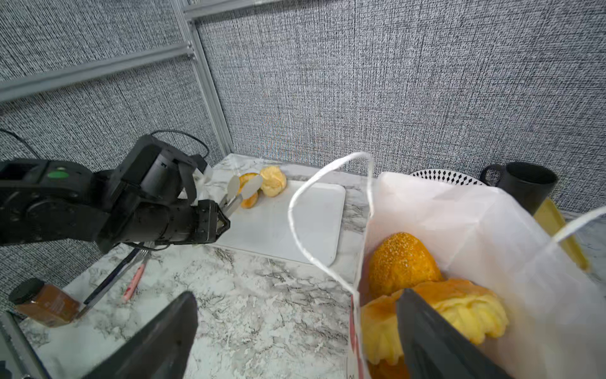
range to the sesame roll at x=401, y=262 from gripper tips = 0.220 meters
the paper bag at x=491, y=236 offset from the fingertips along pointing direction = 0.109 meters
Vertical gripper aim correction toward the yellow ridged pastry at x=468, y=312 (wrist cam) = Down
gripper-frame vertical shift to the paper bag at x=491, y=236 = 0.052 meters down
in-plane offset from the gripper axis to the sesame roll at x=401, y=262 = 0.131 meters right, then 0.113 meters down
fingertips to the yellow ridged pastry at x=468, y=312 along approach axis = 0.058 meters
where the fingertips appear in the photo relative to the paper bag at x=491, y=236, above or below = Below
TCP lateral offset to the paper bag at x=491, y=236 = 0.198 meters right
